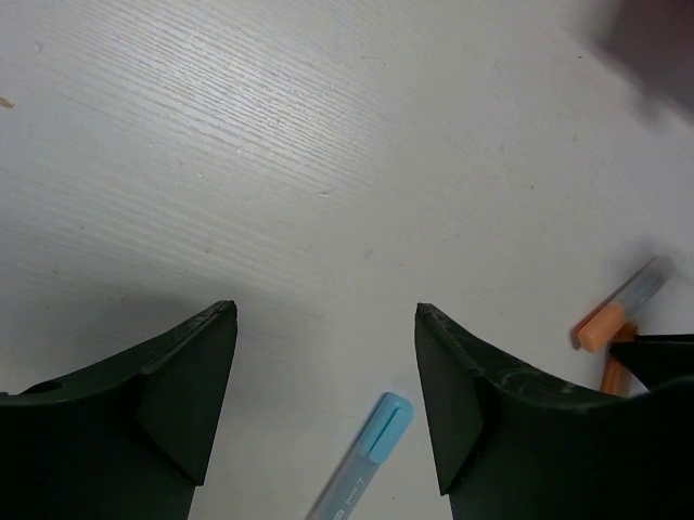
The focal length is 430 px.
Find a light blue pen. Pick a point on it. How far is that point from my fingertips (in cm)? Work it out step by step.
Where the fingertips would meet: at (323, 312), depth ~ 14.9 cm
Light blue pen: at (386, 425), depth ~ 28.6 cm
Forward = object depth - fingertip depth = 28.6 - 14.9 = 13.7 cm
Right of the fingertips ~ 3.7 cm
Down from the fingertips ~ 9.2 cm
Straight-line distance = sqrt(forward**2 + right**2 + down**2) = sqrt(13.7**2 + 3.7**2 + 9.2**2) = 16.9 cm
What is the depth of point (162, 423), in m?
0.090
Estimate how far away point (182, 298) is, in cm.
23.3
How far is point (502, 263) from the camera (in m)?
0.315
